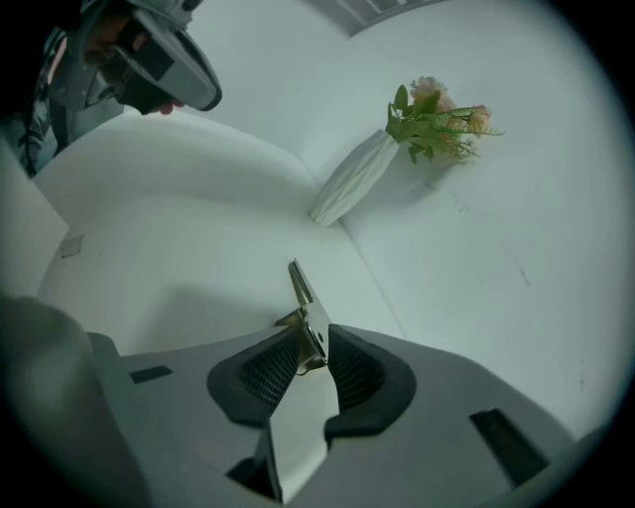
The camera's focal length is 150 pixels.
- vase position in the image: (352, 180)
